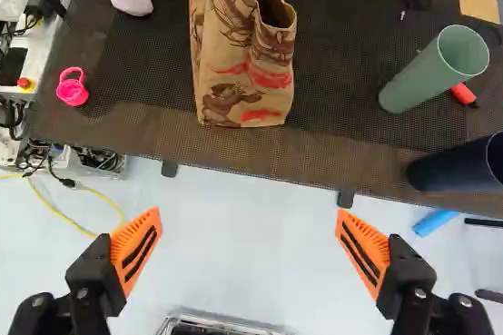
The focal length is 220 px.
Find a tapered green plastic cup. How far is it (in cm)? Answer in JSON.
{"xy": [425, 76], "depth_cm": 36.6}
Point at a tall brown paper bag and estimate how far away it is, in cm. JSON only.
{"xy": [246, 79], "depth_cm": 27.0}
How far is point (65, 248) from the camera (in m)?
1.003
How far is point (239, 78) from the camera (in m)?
0.267
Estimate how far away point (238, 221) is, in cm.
106.3
